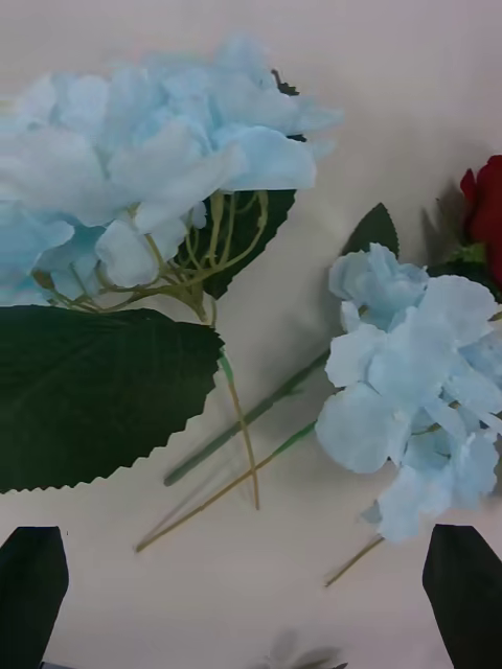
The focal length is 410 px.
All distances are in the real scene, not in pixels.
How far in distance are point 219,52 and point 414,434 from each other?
204mm

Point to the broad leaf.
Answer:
[95,397]

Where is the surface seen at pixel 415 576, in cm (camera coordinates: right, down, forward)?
(17.5, 25.3, 42.4)

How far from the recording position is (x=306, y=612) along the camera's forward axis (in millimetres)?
401

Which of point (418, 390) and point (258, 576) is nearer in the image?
point (418, 390)

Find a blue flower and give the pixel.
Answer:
(136, 179)

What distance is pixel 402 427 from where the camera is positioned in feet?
0.639

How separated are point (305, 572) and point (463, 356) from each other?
0.900 ft

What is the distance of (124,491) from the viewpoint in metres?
0.286

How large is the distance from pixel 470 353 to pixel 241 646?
374mm

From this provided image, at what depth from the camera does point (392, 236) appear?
24.7 centimetres

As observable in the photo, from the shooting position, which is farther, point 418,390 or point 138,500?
point 138,500

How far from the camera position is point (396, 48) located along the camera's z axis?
213 mm

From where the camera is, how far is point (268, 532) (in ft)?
1.114

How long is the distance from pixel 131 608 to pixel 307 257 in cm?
31.9

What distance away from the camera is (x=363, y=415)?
19.6 cm

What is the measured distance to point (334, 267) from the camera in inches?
9.44

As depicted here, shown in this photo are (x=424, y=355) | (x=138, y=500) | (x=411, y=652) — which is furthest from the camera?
(x=411, y=652)

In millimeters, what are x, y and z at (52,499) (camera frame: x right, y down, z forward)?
(-132, 111, 274)
